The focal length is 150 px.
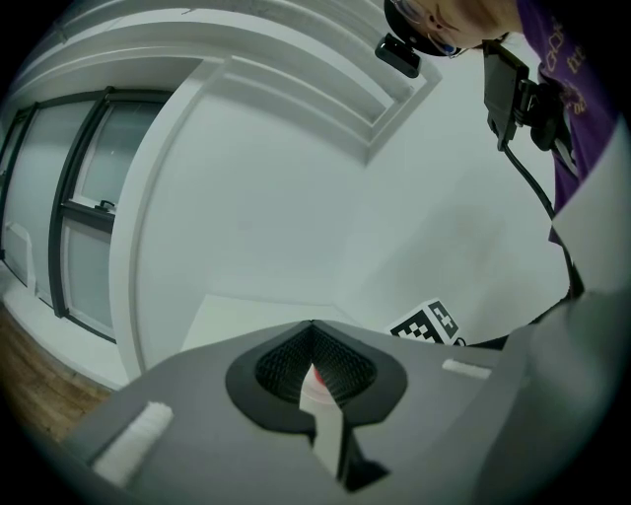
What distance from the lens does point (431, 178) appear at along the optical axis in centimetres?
47.1

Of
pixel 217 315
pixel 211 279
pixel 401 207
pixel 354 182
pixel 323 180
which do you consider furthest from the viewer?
pixel 354 182

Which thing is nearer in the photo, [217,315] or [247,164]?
[217,315]

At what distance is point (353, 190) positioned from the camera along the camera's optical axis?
774mm

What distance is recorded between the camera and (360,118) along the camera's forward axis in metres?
0.75

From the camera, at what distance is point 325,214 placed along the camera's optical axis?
0.71 m

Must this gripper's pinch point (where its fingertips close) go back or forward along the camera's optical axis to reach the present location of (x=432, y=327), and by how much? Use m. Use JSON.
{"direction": "forward", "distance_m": 0.031}

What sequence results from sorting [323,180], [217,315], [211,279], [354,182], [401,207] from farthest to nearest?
1. [354,182]
2. [323,180]
3. [401,207]
4. [211,279]
5. [217,315]

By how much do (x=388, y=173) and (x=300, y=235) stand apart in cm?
55.0

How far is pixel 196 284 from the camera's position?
1.586 ft

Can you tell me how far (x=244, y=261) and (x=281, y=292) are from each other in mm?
213

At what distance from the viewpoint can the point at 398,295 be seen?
0.51 m

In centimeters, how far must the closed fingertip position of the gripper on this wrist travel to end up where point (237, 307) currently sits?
49.7

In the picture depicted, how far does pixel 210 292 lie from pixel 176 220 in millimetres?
306

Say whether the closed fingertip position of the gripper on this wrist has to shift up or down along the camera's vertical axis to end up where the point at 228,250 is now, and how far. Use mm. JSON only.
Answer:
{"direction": "up", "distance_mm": 55}

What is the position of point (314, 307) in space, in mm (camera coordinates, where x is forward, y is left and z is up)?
(696, 2, -277)

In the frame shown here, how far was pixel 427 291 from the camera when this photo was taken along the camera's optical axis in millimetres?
426

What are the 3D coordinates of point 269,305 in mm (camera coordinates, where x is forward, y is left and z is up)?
(591, 188, -231)

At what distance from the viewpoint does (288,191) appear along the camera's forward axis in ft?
2.02

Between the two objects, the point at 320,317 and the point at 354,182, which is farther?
the point at 354,182

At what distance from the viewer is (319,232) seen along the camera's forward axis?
0.70 meters

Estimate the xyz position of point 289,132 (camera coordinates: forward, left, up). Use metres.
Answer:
(0.581, 0.116, 0.548)

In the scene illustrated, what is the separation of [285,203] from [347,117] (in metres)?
0.69

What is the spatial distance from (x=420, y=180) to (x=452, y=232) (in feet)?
0.86

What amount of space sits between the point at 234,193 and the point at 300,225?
30.4 cm

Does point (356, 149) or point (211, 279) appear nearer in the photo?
point (211, 279)

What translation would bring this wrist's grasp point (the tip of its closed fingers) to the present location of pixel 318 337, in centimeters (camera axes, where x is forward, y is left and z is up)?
(-1.5, 0.5, -0.7)
